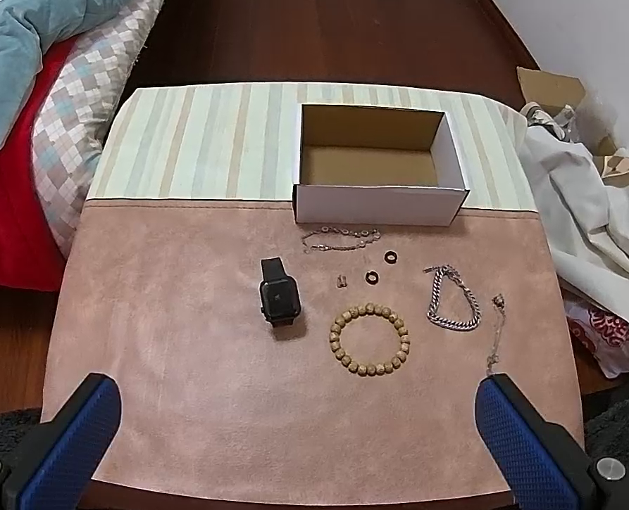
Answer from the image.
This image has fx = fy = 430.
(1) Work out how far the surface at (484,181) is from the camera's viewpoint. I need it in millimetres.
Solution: 526 millimetres
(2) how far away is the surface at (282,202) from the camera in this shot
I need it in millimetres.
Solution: 495 millimetres
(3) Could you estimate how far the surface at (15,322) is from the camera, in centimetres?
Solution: 84.3 centimetres
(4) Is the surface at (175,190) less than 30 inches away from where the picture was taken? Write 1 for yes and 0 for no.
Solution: 1
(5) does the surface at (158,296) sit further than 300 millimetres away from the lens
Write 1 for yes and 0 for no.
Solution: 1
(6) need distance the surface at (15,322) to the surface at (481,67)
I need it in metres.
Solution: 1.637 metres
